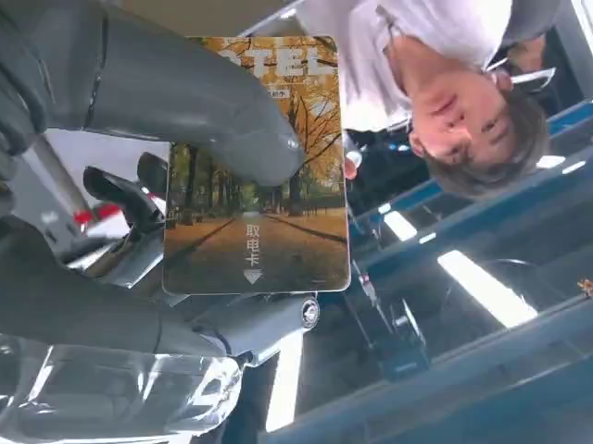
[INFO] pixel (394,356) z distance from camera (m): 2.18
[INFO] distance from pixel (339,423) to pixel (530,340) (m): 1.23
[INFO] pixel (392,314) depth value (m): 2.23
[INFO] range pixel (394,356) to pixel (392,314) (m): 0.22
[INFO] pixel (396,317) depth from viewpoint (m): 2.21
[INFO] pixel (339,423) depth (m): 2.51
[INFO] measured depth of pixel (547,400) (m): 2.01
